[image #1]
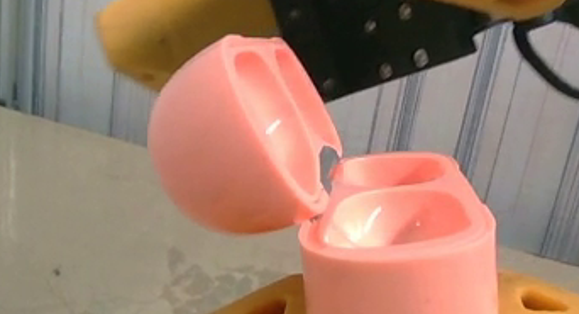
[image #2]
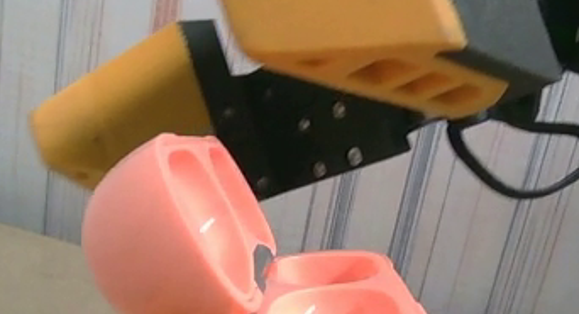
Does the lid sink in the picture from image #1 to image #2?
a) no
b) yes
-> b
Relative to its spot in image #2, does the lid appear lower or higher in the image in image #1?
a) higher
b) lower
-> a
